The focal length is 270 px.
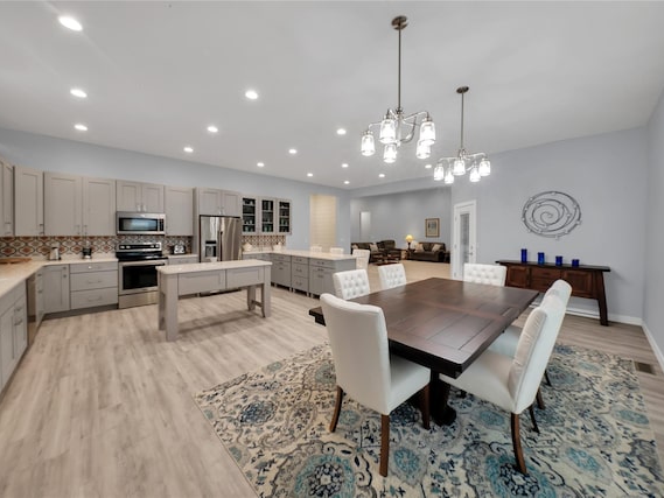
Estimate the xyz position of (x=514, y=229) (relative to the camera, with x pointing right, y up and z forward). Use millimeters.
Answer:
(3379, 369, 4981)

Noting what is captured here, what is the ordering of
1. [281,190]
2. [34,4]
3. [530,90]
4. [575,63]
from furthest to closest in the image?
[281,190]
[530,90]
[575,63]
[34,4]

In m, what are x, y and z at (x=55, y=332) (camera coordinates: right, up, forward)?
(-3.61, -1.10, 3.47)

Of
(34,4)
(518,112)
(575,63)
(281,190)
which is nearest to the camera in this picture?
(34,4)

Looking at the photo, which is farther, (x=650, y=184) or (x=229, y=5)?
(x=650, y=184)

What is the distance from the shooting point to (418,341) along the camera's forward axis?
1537 mm

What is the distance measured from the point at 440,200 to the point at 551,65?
9.92m

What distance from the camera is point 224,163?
5.92 metres

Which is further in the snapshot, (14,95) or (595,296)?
(595,296)

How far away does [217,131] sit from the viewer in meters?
4.00

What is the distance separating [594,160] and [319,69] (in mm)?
4555

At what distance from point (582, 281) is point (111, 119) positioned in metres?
7.14

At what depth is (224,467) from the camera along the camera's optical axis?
5.11ft

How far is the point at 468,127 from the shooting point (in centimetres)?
387

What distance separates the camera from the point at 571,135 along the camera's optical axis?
4.22m

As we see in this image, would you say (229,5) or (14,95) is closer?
(229,5)

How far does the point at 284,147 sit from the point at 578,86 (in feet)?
12.9

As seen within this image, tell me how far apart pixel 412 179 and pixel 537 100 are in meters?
4.39

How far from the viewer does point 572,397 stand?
2220 mm

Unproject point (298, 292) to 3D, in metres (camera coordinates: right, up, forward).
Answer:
(-0.78, -0.98, 6.07)

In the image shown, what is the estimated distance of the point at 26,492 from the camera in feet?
4.55

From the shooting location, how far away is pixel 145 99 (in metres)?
3.06

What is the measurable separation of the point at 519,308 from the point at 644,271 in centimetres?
328
